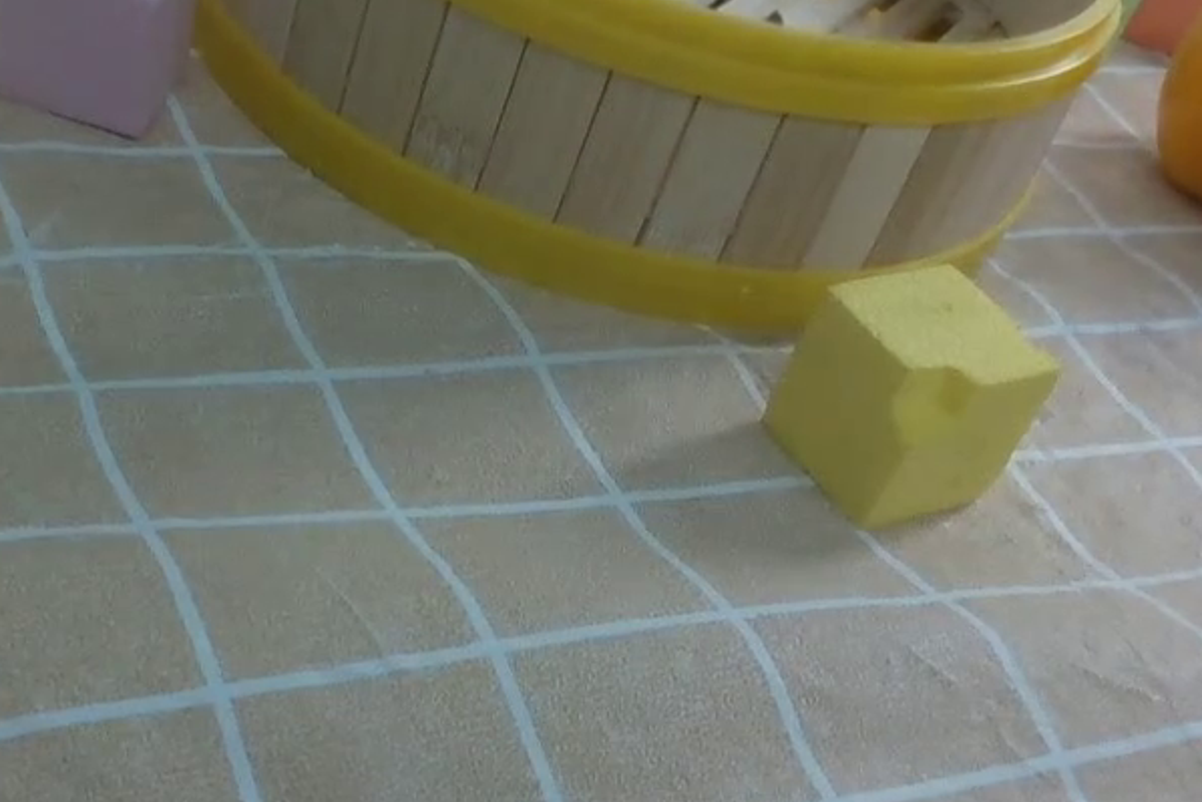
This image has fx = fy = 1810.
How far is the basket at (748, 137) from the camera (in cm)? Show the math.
Real span ≈ 18.4 cm
Opposite edges: (214, 78), (1086, 78)
Span in the image = 1086 - 214 = 872 px
Depth = focal length · real span / span in the image = 1810 · 18.4 / 872 = 38.2 cm
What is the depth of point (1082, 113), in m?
0.508
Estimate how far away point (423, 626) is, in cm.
29.6
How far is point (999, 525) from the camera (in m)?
0.357
